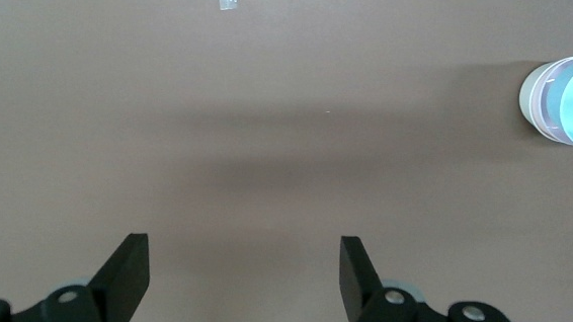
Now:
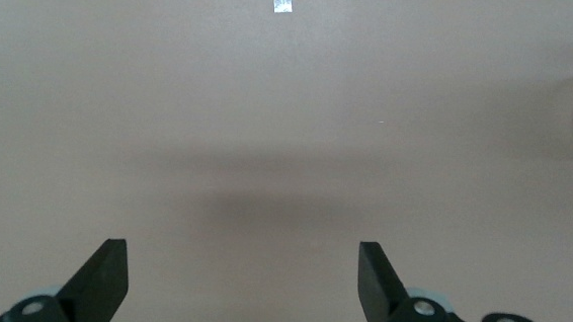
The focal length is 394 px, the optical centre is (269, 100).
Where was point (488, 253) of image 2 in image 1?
[429, 228]
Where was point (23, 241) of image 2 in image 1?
[1, 229]
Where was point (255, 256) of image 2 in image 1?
[215, 237]
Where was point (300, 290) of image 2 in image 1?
[257, 265]
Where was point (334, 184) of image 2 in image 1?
[285, 170]
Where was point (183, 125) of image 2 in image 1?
[141, 118]
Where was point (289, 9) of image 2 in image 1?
[234, 6]
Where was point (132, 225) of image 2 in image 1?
[99, 212]
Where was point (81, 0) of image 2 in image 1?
[34, 3]
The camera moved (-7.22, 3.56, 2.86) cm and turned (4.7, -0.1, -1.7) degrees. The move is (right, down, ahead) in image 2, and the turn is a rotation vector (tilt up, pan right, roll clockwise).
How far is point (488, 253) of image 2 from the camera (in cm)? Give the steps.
Same point in image 1: (429, 228)
Lens distortion: small
Without the rotation = (429, 228) rotated by (-4.7, 0.1, 1.7) degrees = (430, 270)
Shift in x = 430 - 488 = -58 px
Pixels from centre = 430 - 269 = 161 px
Depth = (focal length × move right - pixels from centre × move ahead) / shift = (394 × (-7.22) - 161 × 2.86) / (-58) = (-2844.68 - 460.46) / (-58) = -3305.14 / (-58) = 57.0 cm
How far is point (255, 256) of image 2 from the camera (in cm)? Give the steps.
Same point in image 1: (215, 237)
Lens distortion: small
Without the rotation = (215, 237) rotated by (-4.7, 0.1, 1.7) degrees = (209, 273)
Shift in x = 209 - 255 = -46 px
Pixels from centre = 209 - 269 = -60 px
Depth = (focal length × move right - pixels from centre × move ahead) / shift = (394 × (-7.22) - (-60) × 2.86) / (-46) = (-2844.68 - (-171.6)) / (-46) = -2673.08 / (-46) = 58.1 cm
